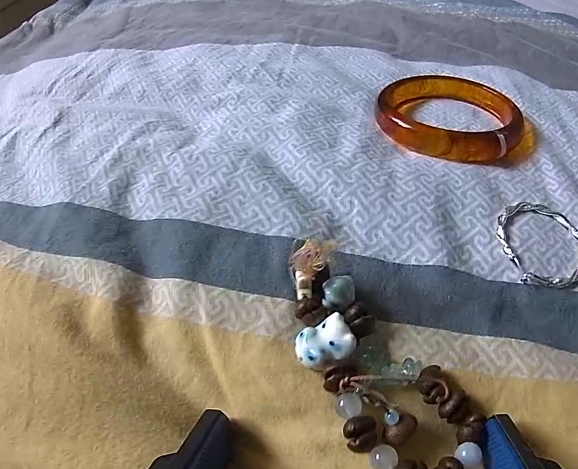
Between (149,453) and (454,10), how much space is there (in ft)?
1.425

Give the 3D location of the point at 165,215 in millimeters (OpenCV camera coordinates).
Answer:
(-48, -9, 155)

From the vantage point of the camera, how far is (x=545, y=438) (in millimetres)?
88

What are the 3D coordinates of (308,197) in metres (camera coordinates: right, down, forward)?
(0.007, -0.015, 0.158)

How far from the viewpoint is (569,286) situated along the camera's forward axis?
0.121 m

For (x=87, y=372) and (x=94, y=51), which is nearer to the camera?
(x=87, y=372)

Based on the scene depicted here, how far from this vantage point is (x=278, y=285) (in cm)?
12.9

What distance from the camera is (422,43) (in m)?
0.275

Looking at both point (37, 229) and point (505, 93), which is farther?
point (505, 93)

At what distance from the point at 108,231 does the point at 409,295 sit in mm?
115

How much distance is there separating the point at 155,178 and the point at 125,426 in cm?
10.6

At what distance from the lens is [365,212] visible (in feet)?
0.493

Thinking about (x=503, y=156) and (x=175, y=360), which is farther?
(x=503, y=156)

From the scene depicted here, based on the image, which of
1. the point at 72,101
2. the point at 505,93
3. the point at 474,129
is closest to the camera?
the point at 474,129

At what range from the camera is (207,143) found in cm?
18.8

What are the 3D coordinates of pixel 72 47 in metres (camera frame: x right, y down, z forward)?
(-0.222, -0.197, 0.337)

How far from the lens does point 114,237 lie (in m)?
0.148

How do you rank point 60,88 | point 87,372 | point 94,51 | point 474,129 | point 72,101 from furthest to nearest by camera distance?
point 94,51, point 60,88, point 72,101, point 474,129, point 87,372

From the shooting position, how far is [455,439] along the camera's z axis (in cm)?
9.1

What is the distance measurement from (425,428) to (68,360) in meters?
0.112

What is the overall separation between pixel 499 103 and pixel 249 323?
17.2 centimetres

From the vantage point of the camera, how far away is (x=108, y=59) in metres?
0.286

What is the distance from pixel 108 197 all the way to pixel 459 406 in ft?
0.514
